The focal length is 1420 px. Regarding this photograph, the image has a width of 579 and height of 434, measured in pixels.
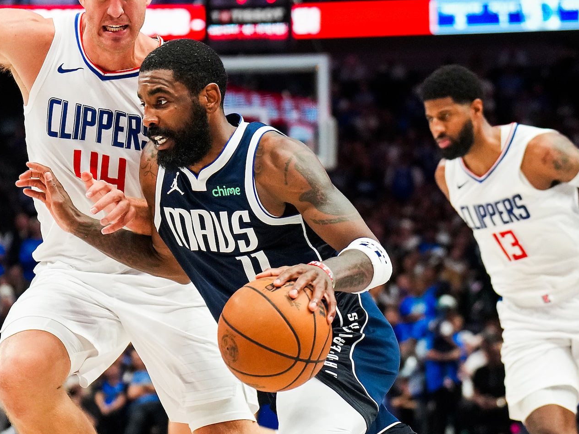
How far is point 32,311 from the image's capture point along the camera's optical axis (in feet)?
16.2

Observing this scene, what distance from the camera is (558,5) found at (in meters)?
22.8

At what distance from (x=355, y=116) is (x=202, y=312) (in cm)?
2071

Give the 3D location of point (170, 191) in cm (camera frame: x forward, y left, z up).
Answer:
(457, 38, 8)

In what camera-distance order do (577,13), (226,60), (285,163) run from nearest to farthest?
(285,163)
(226,60)
(577,13)

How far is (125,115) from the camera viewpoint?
5085mm

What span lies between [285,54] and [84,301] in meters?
13.9

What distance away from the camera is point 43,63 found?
512cm

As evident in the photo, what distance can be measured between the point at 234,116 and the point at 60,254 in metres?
0.92

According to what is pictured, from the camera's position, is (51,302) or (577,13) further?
(577,13)

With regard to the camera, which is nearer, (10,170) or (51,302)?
(51,302)

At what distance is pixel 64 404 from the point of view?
4.84 metres

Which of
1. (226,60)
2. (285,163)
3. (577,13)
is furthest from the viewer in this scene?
(577,13)

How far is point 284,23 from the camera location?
57.7 ft

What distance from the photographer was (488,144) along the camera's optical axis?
21.2ft

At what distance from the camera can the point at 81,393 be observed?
14915 millimetres

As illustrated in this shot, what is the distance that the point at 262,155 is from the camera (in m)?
4.43

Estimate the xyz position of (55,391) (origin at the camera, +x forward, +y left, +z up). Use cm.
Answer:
(480, 80, -59)

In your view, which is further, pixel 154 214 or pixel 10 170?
pixel 10 170

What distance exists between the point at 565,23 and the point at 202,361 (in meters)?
18.9

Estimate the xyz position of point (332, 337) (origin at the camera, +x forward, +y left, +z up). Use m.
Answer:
(4.46, -0.13, -0.38)

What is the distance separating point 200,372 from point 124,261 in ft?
1.53

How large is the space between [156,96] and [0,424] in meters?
11.8
